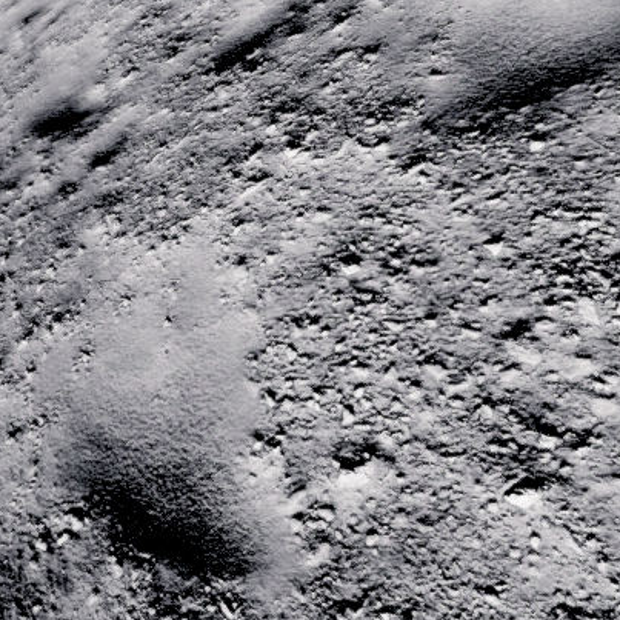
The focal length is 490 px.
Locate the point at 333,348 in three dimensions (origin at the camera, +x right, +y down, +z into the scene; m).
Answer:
(0.10, 0.15, 2.14)

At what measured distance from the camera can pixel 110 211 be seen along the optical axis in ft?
11.1

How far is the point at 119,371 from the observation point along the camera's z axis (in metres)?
2.67

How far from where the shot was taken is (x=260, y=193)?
270cm

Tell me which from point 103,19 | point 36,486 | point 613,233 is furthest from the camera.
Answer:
point 103,19

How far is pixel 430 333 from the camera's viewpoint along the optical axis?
197 centimetres

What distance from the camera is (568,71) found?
210 cm

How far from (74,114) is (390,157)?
3638mm

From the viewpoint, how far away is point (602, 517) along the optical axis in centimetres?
154

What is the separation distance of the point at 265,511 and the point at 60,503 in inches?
45.1

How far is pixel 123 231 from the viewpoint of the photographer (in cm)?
318

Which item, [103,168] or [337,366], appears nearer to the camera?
[337,366]

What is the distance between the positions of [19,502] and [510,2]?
142 inches

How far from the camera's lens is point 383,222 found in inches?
88.8

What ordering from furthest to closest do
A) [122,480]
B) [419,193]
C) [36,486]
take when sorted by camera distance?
[36,486] → [122,480] → [419,193]

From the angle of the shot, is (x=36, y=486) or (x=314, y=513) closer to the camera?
(x=314, y=513)

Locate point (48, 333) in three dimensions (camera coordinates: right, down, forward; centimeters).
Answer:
(-162, 12, 308)

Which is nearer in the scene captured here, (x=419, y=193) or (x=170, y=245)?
(x=419, y=193)

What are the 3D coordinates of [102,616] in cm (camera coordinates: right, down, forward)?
(-84, 122, 218)

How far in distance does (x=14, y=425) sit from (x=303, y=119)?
2.41m

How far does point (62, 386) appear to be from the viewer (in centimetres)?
282

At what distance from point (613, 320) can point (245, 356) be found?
4.85ft

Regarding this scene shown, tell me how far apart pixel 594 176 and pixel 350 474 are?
1.48 meters
